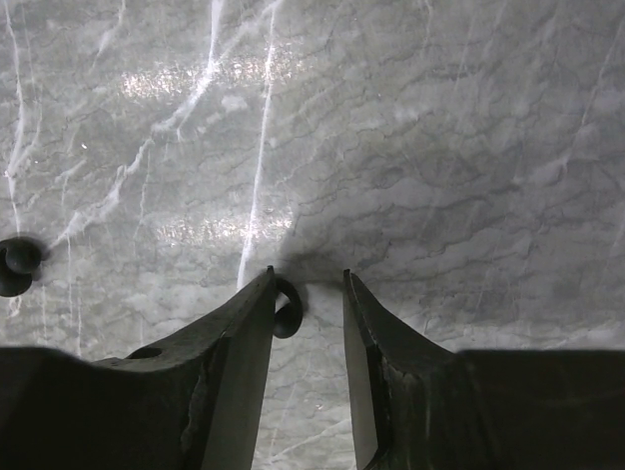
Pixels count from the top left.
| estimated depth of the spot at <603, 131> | 4.5 inches |
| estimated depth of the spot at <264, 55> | 5.0 inches |
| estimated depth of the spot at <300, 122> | 5.3 inches |
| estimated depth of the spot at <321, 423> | 7.3 inches |
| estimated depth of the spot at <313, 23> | 4.8 inches |
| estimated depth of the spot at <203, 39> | 5.1 inches |
